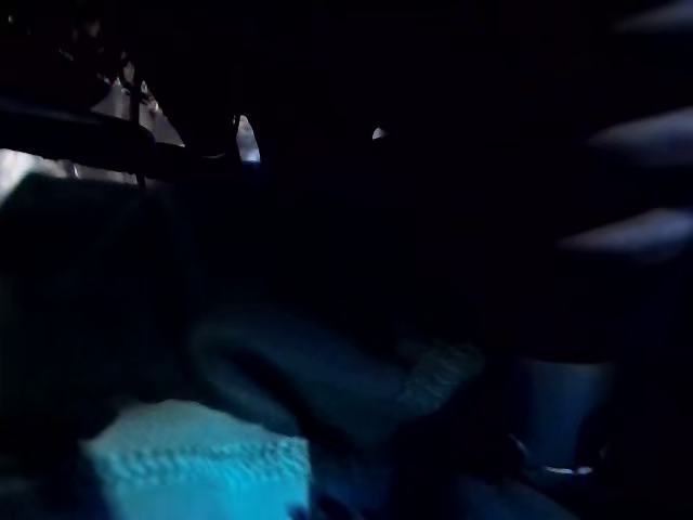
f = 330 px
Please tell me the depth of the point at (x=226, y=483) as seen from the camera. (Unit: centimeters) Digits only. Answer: 7.5
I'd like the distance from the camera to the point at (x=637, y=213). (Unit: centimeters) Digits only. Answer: 6.9
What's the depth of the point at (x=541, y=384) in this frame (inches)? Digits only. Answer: 2.9
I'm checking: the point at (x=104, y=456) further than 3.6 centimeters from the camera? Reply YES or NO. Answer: YES
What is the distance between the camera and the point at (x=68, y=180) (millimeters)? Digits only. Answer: 90
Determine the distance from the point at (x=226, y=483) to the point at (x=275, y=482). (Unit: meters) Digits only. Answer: 0.011
